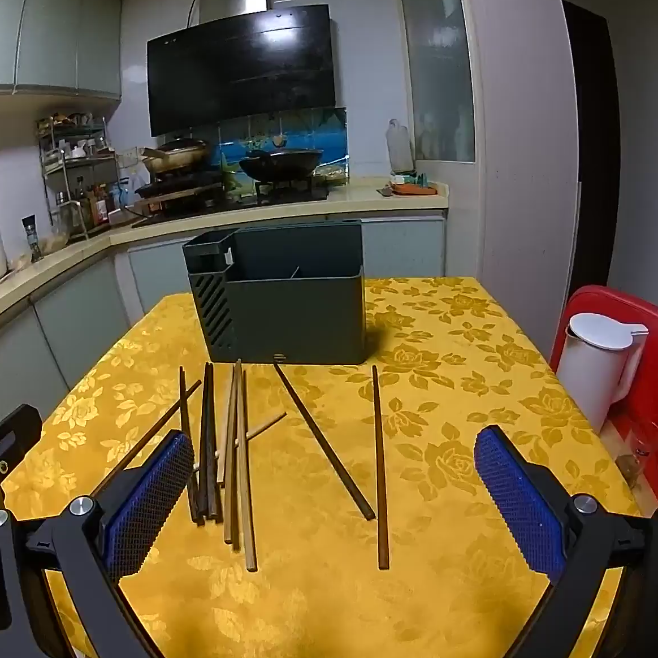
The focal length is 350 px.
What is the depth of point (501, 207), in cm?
76.4
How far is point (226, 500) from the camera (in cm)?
25.1
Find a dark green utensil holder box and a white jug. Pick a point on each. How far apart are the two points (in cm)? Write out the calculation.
Dark green utensil holder box: pixel (279, 293), depth ≈ 38.8 cm
White jug: pixel (602, 349), depth ≈ 45.0 cm
Offset across the image ≈ 51.2 cm
Depth offset = 45.0 − 38.8 = 6.2 cm
Straight-line distance = √(offset across the image² + depth offset²) = √(51.2² + 6.2²) = 51.6 cm
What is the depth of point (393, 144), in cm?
133.8
